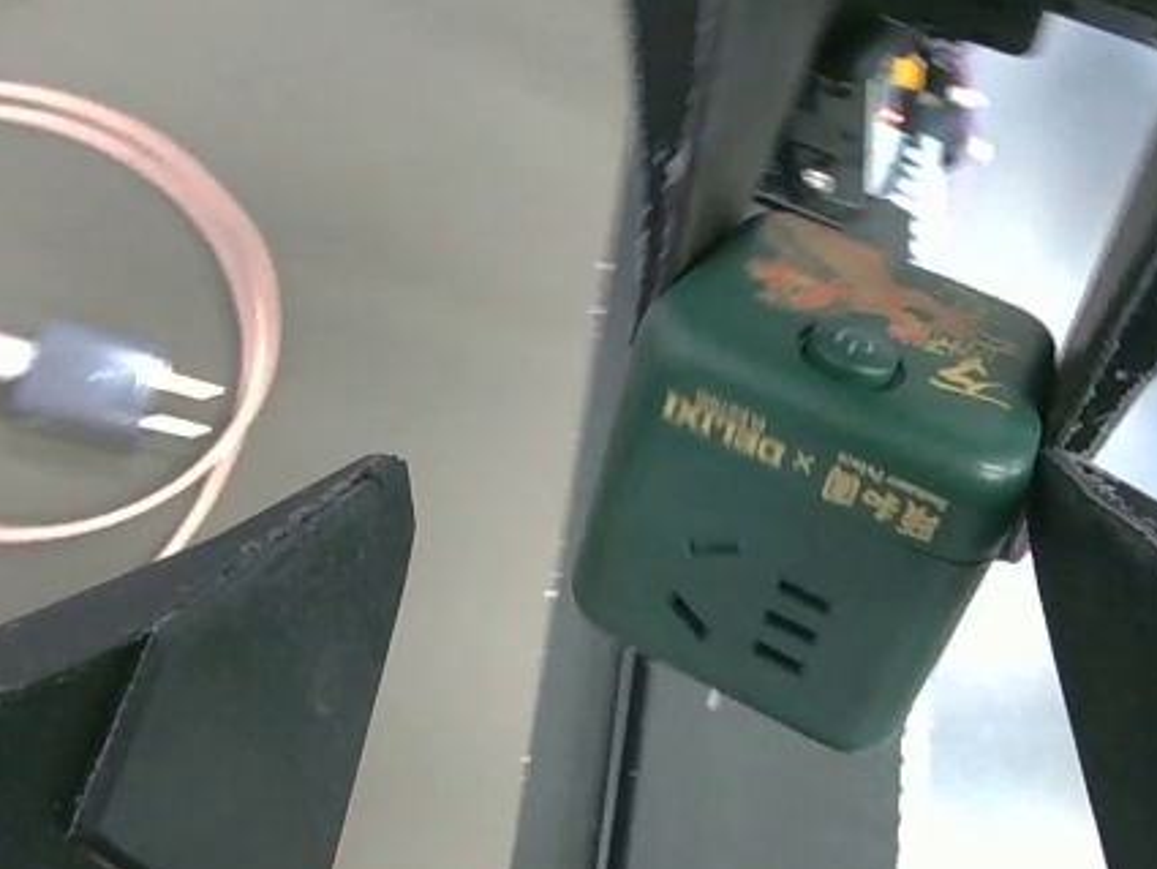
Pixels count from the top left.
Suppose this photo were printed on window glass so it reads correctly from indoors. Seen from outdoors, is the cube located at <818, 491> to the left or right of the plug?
Left.

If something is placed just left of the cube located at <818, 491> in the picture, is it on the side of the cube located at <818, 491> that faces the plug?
Yes.

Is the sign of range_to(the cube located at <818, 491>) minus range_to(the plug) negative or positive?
Negative.

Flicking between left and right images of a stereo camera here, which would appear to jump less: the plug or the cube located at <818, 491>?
The plug.

